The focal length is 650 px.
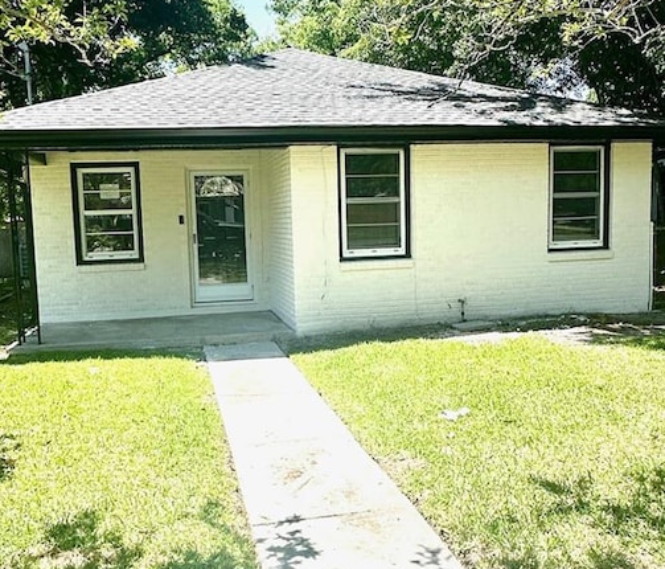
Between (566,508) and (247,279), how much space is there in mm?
7475

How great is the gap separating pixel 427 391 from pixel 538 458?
164 cm

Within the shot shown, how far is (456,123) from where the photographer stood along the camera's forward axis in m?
8.59

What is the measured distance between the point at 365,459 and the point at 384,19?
23.1 feet

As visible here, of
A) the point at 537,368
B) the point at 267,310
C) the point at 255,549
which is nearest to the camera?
the point at 255,549

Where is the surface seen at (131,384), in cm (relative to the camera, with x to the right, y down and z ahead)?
(-199, 99, 640)

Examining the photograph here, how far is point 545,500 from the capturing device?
380cm

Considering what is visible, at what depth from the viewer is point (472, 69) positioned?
16797 mm

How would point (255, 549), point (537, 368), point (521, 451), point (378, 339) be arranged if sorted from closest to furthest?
1. point (255, 549)
2. point (521, 451)
3. point (537, 368)
4. point (378, 339)

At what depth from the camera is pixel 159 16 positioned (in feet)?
50.8

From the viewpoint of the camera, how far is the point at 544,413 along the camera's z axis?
532 centimetres

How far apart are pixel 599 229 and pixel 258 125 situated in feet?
17.9

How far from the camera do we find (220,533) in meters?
3.54

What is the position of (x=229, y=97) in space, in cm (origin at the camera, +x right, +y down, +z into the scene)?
(-151, -274, 935)

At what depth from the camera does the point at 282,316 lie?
9.69 meters

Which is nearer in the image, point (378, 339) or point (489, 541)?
point (489, 541)

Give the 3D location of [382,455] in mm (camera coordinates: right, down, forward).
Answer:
(348, 1189, 4577)

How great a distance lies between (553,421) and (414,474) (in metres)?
1.49

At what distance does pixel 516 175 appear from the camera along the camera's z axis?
950cm

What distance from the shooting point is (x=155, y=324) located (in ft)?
31.0

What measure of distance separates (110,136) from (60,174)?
7.53 ft

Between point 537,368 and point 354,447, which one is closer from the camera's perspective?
point 354,447
